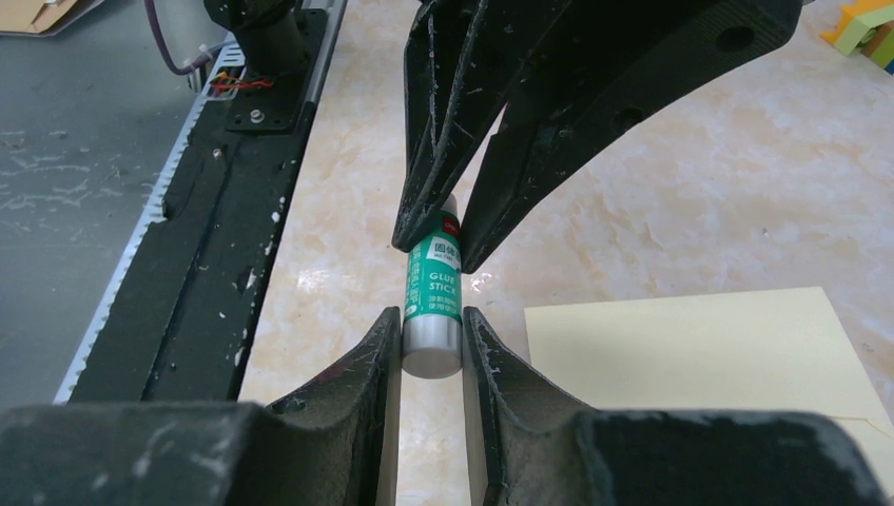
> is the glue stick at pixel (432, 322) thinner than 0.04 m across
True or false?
True
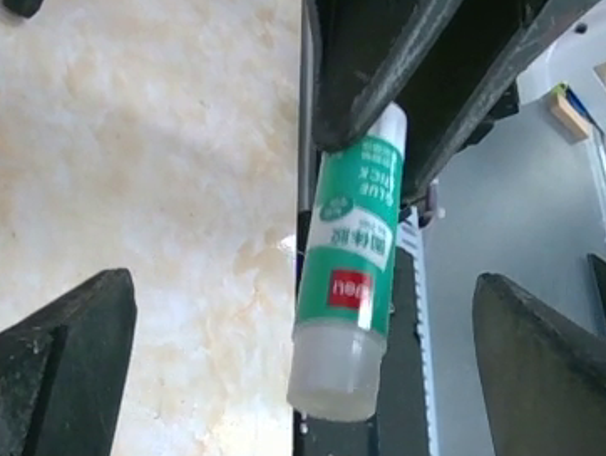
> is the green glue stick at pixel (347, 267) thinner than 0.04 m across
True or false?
True
